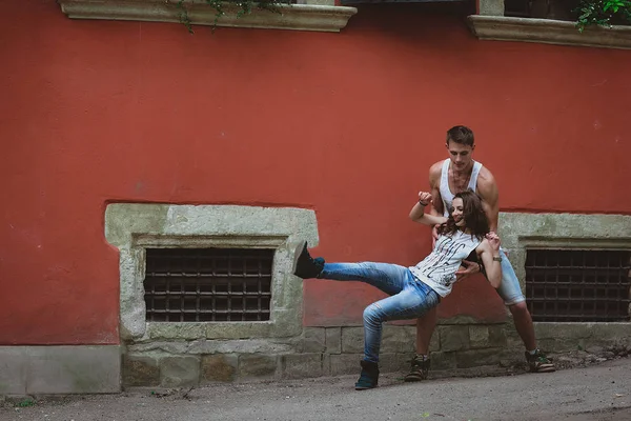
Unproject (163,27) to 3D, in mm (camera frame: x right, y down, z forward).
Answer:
(-1002, -1203, 5938)

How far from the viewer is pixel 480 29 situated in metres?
6.27

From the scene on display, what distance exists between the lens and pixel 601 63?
6508mm

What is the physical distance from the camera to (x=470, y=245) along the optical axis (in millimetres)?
5648

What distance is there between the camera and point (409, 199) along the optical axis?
20.6ft

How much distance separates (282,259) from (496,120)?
5.94 feet

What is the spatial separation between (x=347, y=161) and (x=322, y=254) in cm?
66

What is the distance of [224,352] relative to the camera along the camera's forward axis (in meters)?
6.04

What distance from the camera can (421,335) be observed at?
601cm

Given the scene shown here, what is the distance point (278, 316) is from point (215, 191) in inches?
37.3

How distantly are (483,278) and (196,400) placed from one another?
7.14 feet

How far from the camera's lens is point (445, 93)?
6301mm

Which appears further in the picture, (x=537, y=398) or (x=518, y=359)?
(x=518, y=359)

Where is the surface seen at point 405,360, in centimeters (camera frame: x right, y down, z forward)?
(62, 104, 626)

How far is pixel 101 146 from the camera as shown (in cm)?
590

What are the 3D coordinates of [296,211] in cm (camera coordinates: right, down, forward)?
(-13, 0, 611)

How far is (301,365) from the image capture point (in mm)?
6129

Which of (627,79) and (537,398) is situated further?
(627,79)

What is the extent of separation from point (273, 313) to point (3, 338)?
69.2 inches

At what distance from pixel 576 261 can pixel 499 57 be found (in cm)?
160

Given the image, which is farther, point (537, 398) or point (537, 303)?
point (537, 303)
